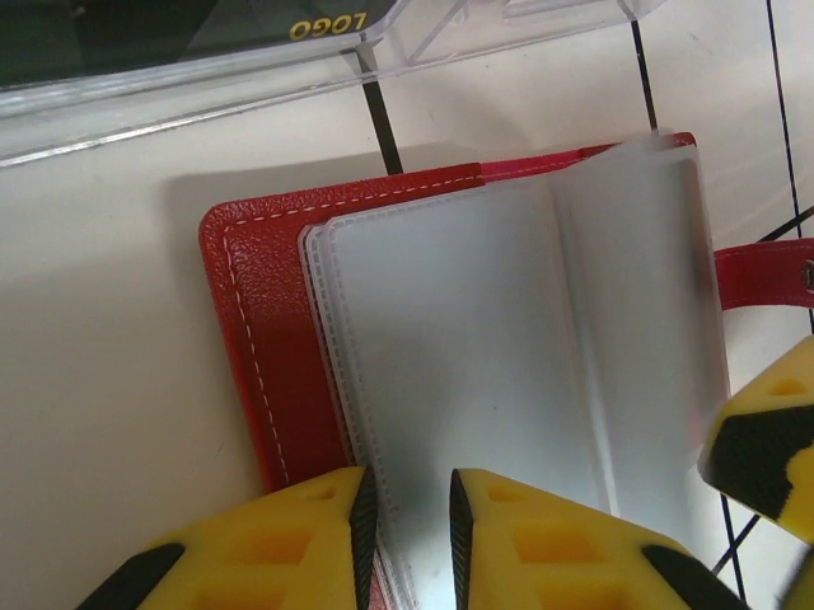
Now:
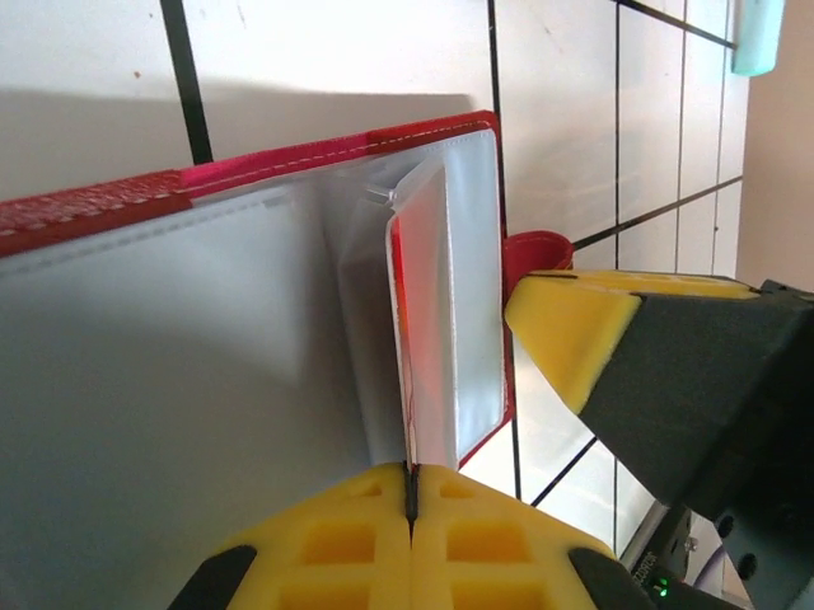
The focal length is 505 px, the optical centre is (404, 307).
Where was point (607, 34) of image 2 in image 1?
[759, 18]
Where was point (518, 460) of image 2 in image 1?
hidden
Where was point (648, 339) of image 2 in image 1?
out of view
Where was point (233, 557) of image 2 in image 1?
on the gripper
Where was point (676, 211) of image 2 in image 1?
out of view
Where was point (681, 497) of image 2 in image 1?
out of view
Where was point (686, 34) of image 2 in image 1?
out of view
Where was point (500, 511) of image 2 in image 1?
on the gripper
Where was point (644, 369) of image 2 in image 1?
out of view
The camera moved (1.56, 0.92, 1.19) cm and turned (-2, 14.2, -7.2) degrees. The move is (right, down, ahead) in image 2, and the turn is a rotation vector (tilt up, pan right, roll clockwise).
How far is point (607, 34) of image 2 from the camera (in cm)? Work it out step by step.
Match in image 1: (759, 18)
Lens distortion: small
Corrected for the turn = (759, 18) rotated by (2, -14.2, 7.2) degrees = (630, 69)
Shift in y = 69 − 34 = 35 px
Pixels from centre = 69 − 307 = -238 px
Depth = (focal length × move down − pixels from centre × move ahead) ÷ shift = (505 × 0.92 − (-238) × 1.19) ÷ 35 = (464.6 − (-283.22)) ÷ 35 = 747.82 ÷ 35 = 21.4 cm
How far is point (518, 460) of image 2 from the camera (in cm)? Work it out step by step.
Match in image 1: hidden, so can't triangulate
Estimated depth ≈ 19.4 cm
